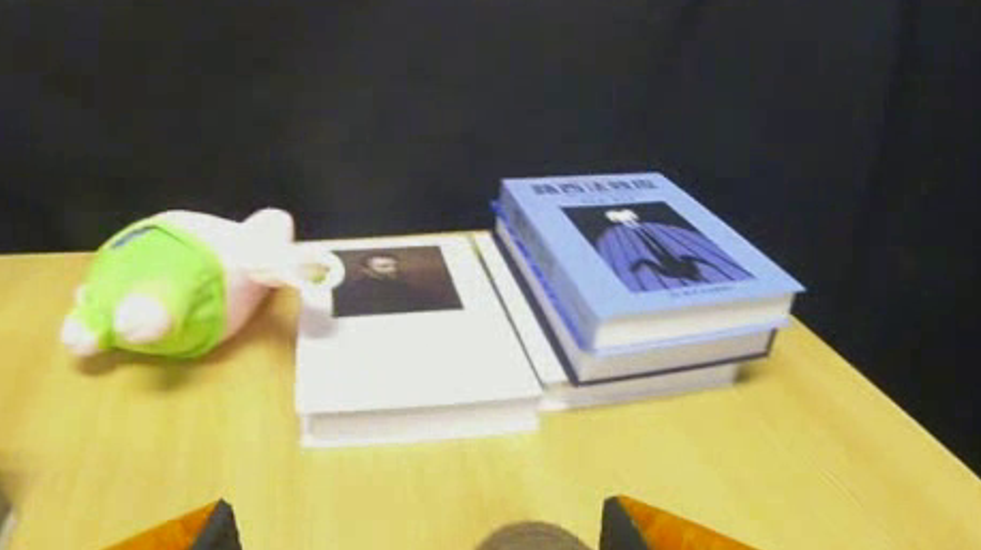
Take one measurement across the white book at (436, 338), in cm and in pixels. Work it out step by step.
True size ≈ 16.1 cm
Edge pixels: (295, 347), (516, 334)
Apparent size = √((516 − 295)² + (347 − 334)²) = 221 px
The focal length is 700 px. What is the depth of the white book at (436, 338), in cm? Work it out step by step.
Distance = focal length × true size ÷ apparent size = 700 × 16.1 ÷ 221 = 51.0 cm
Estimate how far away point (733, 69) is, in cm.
81.8
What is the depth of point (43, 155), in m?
0.76
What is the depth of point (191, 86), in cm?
74.9
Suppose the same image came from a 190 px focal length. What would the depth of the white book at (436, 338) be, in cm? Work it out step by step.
Distance = focal length × true size ÷ apparent size = 190 × 16.1 ÷ 221 = 13.8 cm
